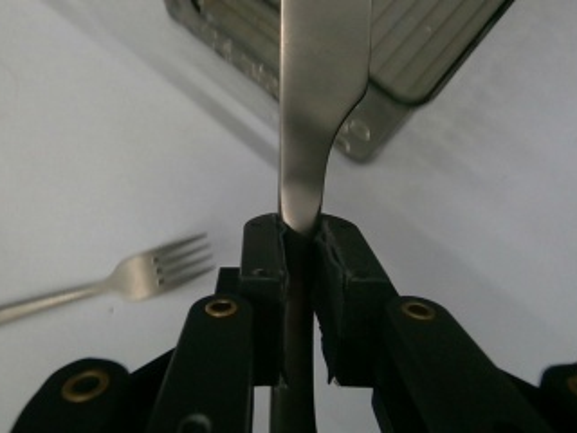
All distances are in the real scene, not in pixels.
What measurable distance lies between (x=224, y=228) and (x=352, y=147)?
7.8 cm

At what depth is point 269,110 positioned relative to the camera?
21.8 centimetres

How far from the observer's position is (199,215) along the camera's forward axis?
0.206 meters

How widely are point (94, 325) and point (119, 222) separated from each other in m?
0.055

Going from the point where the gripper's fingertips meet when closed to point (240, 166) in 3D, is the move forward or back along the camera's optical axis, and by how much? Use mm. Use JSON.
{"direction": "forward", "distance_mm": 99}

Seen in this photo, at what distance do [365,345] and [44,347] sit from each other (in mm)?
186

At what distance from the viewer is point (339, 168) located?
0.214m

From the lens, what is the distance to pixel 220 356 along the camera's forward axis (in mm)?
57

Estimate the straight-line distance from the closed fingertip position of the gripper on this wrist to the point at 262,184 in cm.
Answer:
10.1

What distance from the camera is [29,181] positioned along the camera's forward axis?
20.4cm

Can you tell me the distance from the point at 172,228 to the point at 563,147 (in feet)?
0.706

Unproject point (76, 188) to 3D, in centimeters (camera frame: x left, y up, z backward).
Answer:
(11.6, 1.5, -20.5)

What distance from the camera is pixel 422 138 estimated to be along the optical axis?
0.219 m

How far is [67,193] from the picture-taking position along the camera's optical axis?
204 mm

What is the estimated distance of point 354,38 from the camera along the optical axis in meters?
0.085

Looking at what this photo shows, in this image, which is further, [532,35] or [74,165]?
[532,35]

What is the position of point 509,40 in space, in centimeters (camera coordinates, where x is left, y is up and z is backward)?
(-12.5, 10.0, -23.2)

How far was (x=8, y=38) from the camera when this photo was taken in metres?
0.217

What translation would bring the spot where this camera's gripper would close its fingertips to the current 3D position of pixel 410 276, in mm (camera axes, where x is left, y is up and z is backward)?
(-62, -24, -93)

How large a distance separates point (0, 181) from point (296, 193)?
0.642 feet

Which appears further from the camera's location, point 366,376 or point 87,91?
point 87,91

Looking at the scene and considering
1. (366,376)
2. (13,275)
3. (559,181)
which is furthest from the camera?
(559,181)

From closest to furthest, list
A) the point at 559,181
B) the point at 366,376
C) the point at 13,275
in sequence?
the point at 366,376, the point at 13,275, the point at 559,181

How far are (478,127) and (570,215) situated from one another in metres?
0.065

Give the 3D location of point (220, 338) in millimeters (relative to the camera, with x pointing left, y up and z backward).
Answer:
(11, -19, -61)

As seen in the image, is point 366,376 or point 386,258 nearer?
point 366,376

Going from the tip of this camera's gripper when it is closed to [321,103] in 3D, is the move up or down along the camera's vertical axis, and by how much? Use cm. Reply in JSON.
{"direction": "up", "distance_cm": 3.2}
